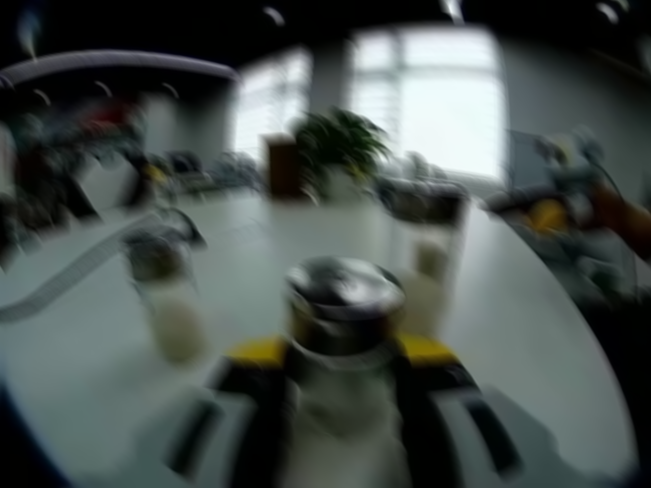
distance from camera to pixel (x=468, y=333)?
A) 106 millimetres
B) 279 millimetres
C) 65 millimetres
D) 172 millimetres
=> D
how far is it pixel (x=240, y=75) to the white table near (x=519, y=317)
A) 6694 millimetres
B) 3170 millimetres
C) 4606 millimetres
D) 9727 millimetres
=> C
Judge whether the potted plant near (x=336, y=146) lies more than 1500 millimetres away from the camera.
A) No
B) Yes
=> A
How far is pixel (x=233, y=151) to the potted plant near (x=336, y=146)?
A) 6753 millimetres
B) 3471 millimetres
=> B
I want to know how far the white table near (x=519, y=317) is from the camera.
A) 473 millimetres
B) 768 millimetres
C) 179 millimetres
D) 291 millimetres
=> C
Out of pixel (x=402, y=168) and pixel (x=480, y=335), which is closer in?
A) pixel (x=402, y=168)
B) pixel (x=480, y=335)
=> B
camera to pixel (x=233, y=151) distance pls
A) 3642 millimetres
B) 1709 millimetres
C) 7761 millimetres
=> A
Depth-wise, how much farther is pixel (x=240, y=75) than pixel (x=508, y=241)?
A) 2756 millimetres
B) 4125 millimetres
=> A
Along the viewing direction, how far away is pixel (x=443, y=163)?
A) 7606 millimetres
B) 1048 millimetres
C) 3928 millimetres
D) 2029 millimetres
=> D
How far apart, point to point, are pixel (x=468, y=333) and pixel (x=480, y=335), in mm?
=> 11 millimetres.
